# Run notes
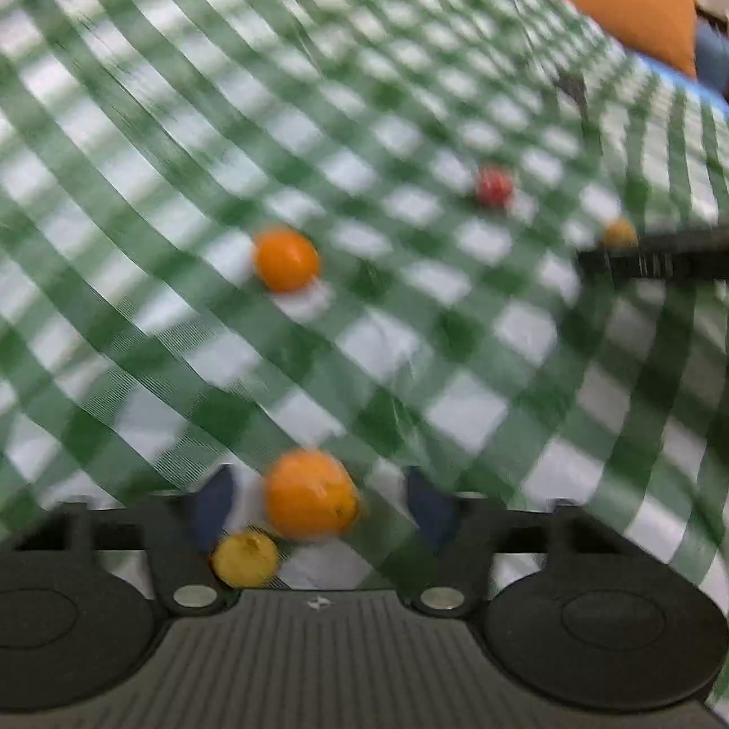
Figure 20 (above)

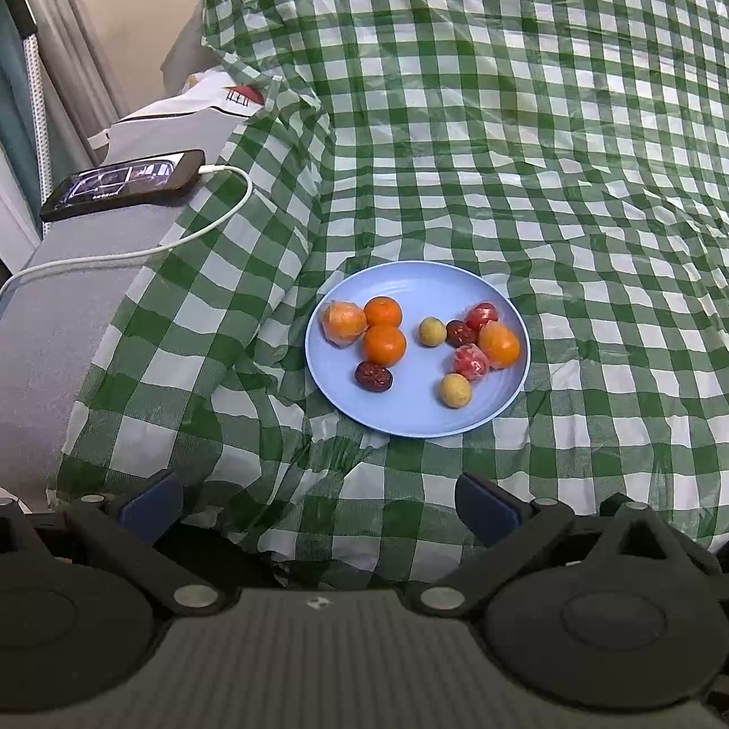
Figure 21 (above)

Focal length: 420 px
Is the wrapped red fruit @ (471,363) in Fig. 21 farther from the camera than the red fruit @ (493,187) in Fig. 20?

Yes

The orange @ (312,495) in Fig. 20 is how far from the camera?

About 15.5 cm

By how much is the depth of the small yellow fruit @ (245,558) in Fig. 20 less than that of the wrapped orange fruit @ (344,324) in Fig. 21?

21.7 cm

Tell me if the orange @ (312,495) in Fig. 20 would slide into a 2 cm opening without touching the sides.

No

